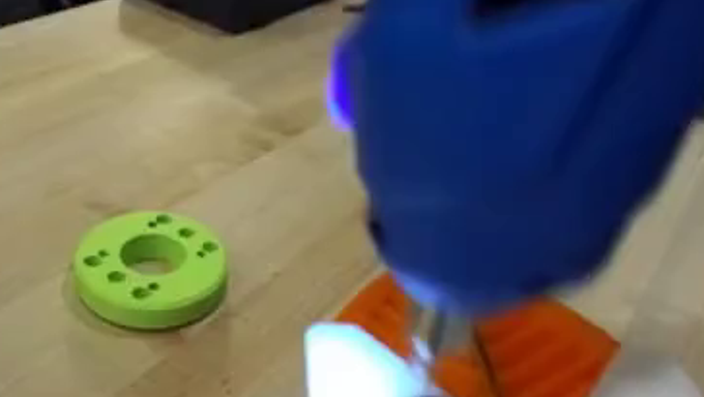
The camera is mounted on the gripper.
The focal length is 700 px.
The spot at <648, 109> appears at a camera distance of 7.7 centimetres.
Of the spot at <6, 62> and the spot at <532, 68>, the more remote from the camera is the spot at <6, 62>.
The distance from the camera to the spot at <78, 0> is 281.0 centimetres.
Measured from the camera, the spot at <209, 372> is 35.9 centimetres away.
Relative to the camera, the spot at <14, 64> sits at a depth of 60.0 centimetres.
